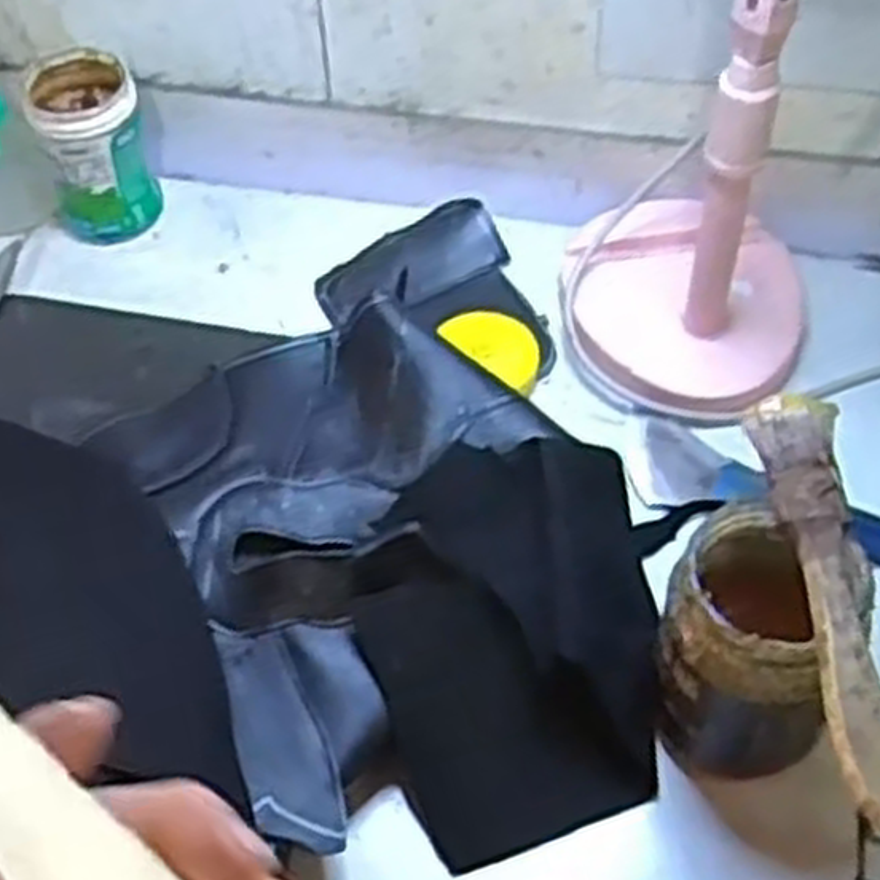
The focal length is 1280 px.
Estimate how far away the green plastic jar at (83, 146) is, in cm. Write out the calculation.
Edges: (65, 52), (128, 240)
Physical size ≈ 9.7 cm
Size in the image = √((128 - 65)² + (240 - 52)²) = 198 px
Depth = focal length · physical size / size in the image = 1280 · 9.7 / 198 = 62.7 cm
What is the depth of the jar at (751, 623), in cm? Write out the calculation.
Edges: (743, 502), (741, 780)
Physical size ≈ 9.7 cm
Size in the image = √((743 - 741)² + (780 - 502)²) = 278 px
Depth = focal length · physical size / size in the image = 1280 · 9.7 / 278 = 44.7 cm
